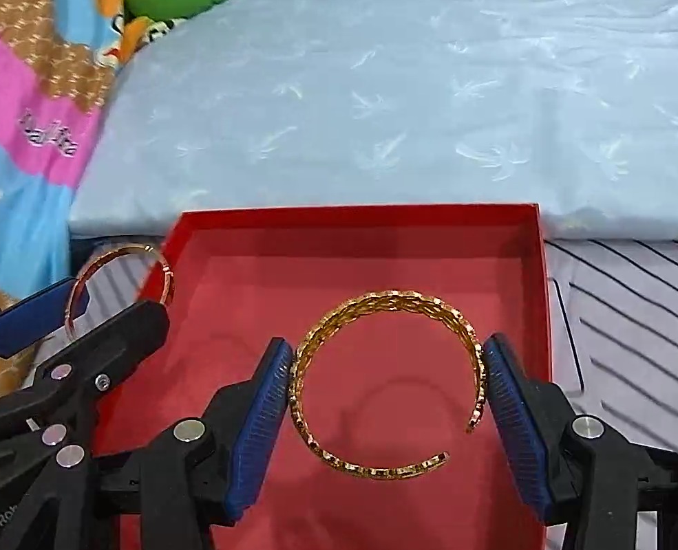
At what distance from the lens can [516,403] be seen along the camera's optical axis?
0.08 m

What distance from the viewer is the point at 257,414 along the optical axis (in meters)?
0.09

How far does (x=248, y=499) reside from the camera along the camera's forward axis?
0.07 m

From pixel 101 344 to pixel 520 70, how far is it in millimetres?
361

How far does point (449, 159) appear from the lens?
274mm

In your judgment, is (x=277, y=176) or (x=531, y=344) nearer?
(x=531, y=344)

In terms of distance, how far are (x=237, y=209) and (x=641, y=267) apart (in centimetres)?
26.3

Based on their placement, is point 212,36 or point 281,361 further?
point 212,36

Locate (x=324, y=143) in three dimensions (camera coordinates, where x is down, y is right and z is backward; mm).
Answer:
(-101, -12, -319)

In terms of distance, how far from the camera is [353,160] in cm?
29.8

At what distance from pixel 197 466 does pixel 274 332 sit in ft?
0.66

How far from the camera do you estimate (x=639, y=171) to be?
221mm

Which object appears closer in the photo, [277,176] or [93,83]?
[277,176]

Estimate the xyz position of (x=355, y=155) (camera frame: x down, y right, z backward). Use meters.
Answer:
(-0.086, 0.011, -0.301)

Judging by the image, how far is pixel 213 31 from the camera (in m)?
0.58

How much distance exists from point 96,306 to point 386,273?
0.26m

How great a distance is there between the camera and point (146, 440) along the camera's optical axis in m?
0.25

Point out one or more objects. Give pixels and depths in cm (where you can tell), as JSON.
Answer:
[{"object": "bangle", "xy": [111, 288]}, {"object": "box", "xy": [358, 233], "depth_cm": 26.6}, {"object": "leaf weave", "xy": [396, 303], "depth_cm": 13.6}]
